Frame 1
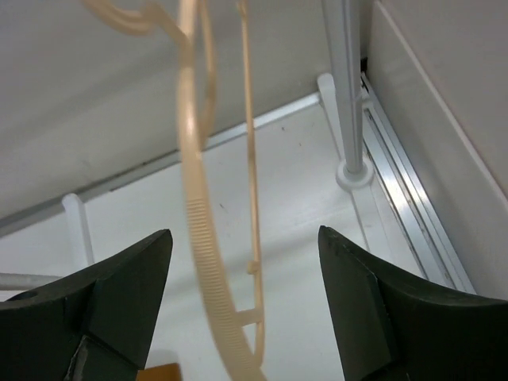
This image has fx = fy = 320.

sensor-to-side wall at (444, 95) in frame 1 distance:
36 cm
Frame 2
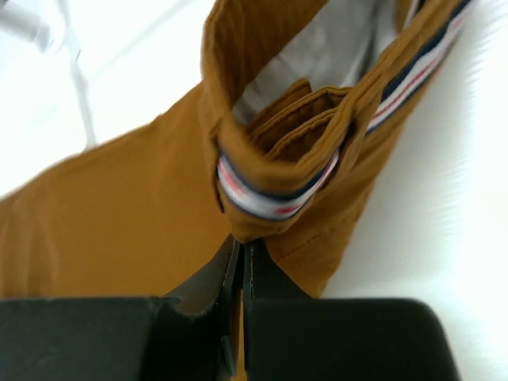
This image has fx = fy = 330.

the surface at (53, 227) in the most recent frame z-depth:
37 cm
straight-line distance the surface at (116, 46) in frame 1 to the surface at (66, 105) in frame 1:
14 cm
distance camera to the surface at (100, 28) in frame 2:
43 cm
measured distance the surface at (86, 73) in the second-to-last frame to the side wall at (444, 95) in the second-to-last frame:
46 cm
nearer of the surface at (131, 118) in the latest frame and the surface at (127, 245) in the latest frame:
the surface at (127, 245) in the latest frame
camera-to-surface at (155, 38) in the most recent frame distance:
37 cm
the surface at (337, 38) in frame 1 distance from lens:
20 cm
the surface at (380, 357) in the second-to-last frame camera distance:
8 cm
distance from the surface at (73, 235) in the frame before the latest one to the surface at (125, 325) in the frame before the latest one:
63 cm
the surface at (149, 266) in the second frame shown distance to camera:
31 cm
